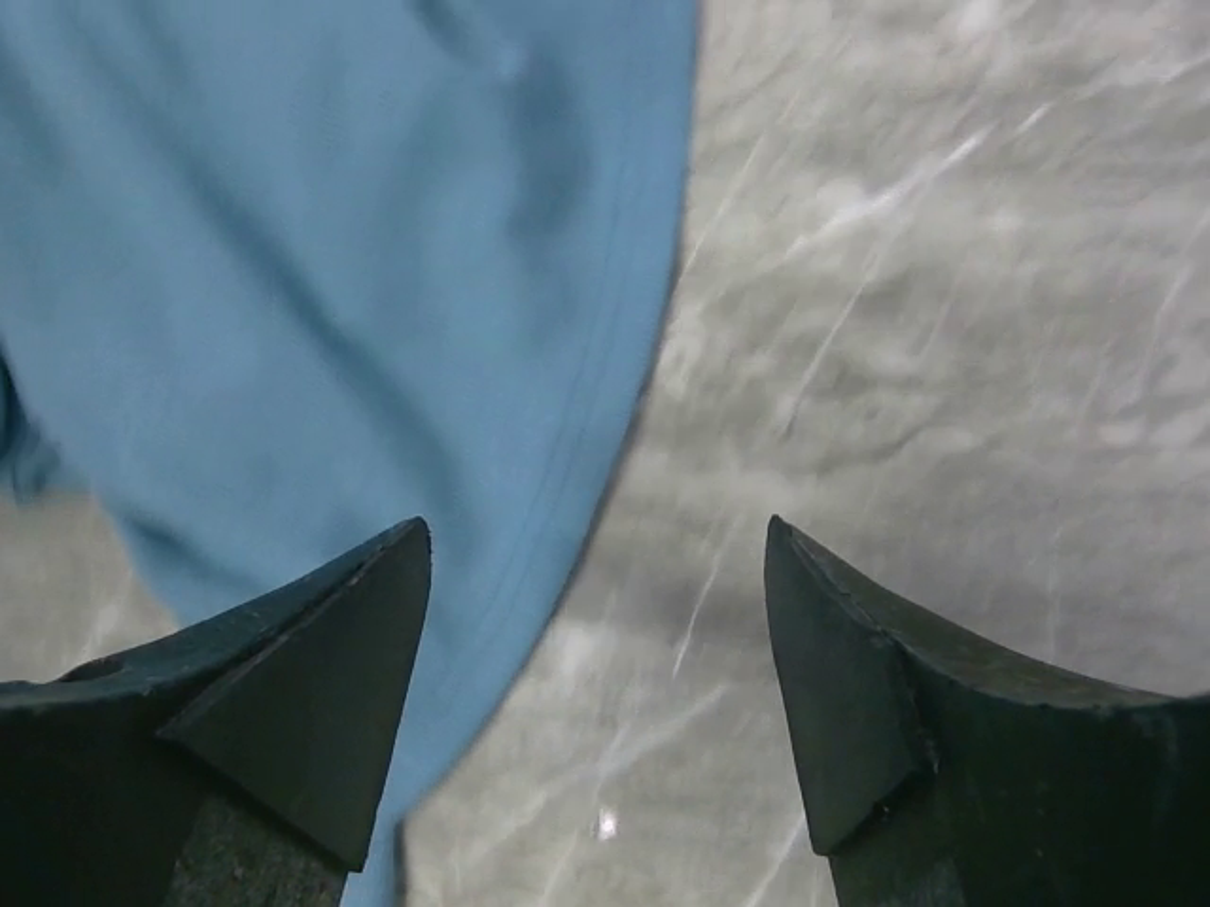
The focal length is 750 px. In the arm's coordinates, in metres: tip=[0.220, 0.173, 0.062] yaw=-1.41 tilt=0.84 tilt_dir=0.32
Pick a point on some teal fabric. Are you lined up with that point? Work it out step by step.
Teal fabric: pixel (337, 254)
Where the gripper would land if lowered straight down: (636, 508)
Error right in the image ≈ -0.085 m
Error up in the image ≈ 0.070 m
Image right, in the arm's axes = (cos(yaw), sin(yaw)) = (cos(-1.41), sin(-1.41)) = (0.160, -0.987)
Image up, in the arm's axes = (-sin(yaw), cos(yaw)) = (0.987, 0.160)
Move = error right * image right + error up * image up = -0.085 * (0.160, -0.987) + 0.070 * (0.987, 0.160) = (0.055, 0.095) m
Target = tip + move = (0.220, 0.173) + (0.055, 0.095) = (0.275, 0.268) m
Length of the move = sqrt(0.055^2 + 0.095^2) = 0.110 m
Lined up (within 0.02 m)? 0.110 >= 0.02, so no
